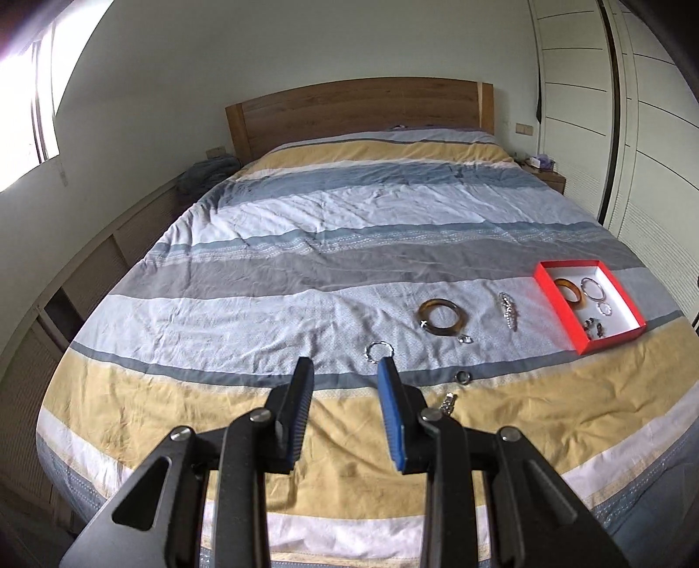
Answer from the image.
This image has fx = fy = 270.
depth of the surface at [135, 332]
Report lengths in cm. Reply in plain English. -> That's 44.0 centimeters.
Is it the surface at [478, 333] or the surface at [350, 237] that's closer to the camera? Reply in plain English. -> The surface at [478, 333] is the nearer one.
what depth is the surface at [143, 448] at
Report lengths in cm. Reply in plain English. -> It's roughly 26.0 centimeters from the lens.
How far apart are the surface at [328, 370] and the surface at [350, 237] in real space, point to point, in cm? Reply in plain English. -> It's about 37.5 centimeters.
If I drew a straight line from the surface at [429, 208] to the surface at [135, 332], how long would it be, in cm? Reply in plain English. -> Just about 83.4 centimeters.
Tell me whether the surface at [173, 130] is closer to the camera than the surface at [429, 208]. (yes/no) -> No.
